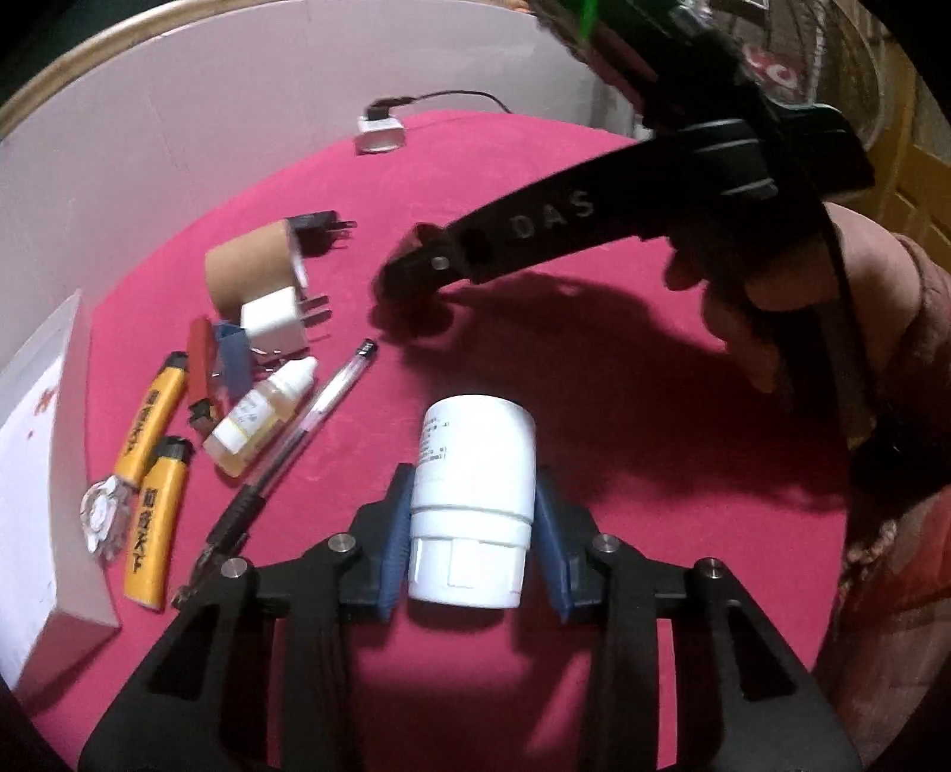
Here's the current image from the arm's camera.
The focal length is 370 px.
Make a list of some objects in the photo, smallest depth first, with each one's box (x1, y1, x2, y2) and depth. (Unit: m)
black pen: [172, 338, 378, 609]; 0.106 m
white power adapter: [241, 287, 330, 363]; 0.148 m
brown cardboard roll: [205, 220, 307, 324]; 0.150 m
black plug adapter: [287, 210, 357, 257]; 0.208 m
white power adapter: [354, 116, 406, 154]; 0.342 m

